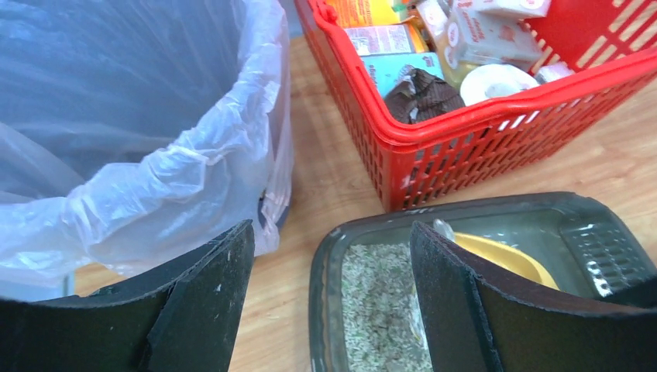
Operator: Which way should the gripper move sideways to bump into the yellow scoop near [507, 257], left or right, from the camera's view?
Robot: right
Operator: Does dragging the yellow scoop near [507, 257] rightward take it away from the middle of the image?
Robot: yes
